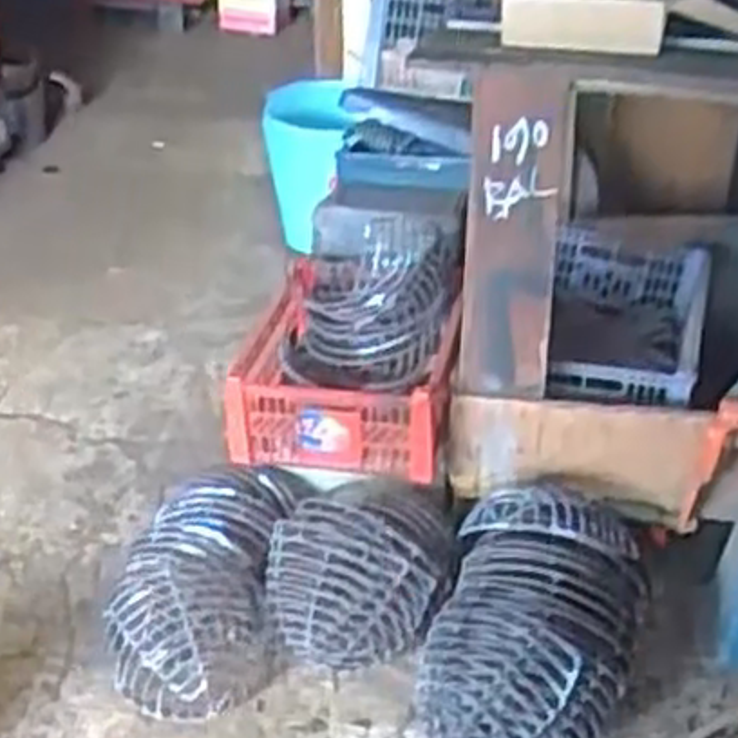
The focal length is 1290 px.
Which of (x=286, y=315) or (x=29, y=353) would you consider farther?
(x=29, y=353)

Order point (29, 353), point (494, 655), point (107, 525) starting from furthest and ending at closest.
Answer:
point (29, 353) > point (107, 525) > point (494, 655)

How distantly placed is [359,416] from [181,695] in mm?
465

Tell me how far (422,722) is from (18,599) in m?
0.65

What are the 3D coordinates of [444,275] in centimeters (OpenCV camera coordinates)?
(11.6, -14.5, 202.4)

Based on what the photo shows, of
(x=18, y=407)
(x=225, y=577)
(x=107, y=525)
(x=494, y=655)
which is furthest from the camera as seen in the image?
(x=18, y=407)

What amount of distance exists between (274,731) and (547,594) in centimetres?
39.9

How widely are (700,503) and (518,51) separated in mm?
683

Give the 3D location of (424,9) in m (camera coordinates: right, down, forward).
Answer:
(0.099, -0.648, 2.333)

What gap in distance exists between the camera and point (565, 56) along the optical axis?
1715 millimetres

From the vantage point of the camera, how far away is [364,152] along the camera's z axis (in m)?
2.34

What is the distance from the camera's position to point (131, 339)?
2573 millimetres

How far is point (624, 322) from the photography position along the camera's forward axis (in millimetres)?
2278

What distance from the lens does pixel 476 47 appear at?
1.74 m

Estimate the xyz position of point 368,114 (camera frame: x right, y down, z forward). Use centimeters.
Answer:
(-0.2, -45.8, 232.1)

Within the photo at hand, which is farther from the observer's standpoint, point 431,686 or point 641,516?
point 641,516

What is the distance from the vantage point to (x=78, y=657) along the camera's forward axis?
5.878 feet

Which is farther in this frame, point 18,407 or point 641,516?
point 18,407

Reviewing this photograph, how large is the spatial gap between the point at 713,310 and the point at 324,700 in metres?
0.97

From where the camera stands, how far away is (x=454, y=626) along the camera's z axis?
1.69 metres

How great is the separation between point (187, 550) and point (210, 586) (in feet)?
0.27

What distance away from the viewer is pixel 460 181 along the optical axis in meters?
2.20

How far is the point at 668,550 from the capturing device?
6.332 ft
